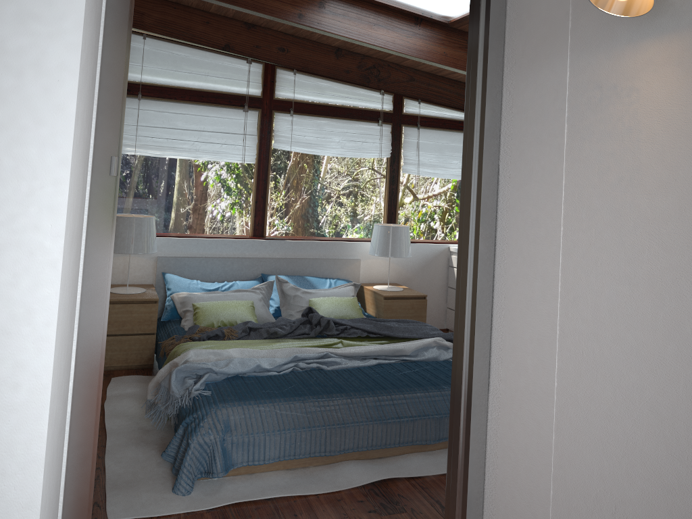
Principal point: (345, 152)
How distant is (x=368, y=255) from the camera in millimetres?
5730

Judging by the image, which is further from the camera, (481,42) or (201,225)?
(201,225)

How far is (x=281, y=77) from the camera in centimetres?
557

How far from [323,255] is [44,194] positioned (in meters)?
5.07

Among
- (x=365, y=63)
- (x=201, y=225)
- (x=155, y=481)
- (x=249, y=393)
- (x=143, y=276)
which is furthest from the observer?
(x=365, y=63)

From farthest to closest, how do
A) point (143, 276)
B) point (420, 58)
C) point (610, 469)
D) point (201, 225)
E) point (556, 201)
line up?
point (201, 225)
point (143, 276)
point (420, 58)
point (556, 201)
point (610, 469)

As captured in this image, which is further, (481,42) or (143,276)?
(143,276)

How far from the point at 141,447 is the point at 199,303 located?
150 cm

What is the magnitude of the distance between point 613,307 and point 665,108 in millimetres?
387

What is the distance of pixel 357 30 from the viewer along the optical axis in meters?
4.41

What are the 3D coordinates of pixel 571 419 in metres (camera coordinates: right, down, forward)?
(0.46, 0.55, 1.20)

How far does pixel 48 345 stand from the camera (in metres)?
0.57

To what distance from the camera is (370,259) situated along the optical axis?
18.8ft

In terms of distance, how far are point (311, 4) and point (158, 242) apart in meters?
2.39

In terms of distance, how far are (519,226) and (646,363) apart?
42 cm

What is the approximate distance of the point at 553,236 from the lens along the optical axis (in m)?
1.29

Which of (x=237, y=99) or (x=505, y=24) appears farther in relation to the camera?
(x=237, y=99)

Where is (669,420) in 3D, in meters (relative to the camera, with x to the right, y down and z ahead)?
(0.55, 0.46, 1.00)

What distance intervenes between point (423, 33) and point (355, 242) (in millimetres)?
2156

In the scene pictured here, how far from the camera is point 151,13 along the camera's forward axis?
521 cm

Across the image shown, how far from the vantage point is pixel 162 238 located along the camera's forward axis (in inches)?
198

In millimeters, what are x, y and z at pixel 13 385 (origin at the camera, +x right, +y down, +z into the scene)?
(-316, 222, 562)

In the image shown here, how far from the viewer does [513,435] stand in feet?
4.47
